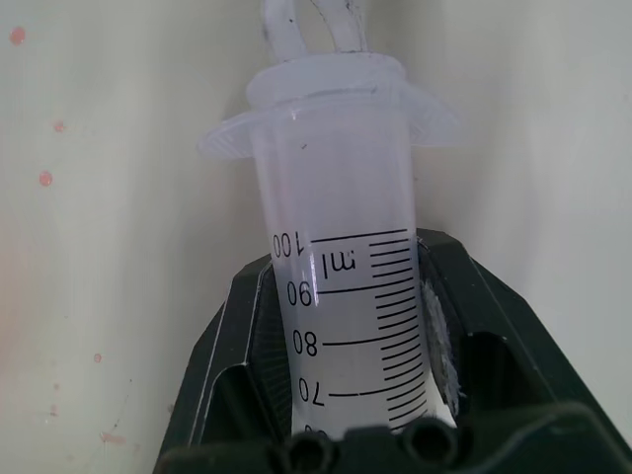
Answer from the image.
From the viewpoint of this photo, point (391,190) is 8 centimetres away.
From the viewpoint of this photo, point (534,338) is 6 centimetres away.
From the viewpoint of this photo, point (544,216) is 10 centimetres away.
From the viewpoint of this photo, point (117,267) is 11 centimetres away.
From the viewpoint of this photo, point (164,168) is 11 centimetres away.
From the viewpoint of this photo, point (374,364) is 8 centimetres away.
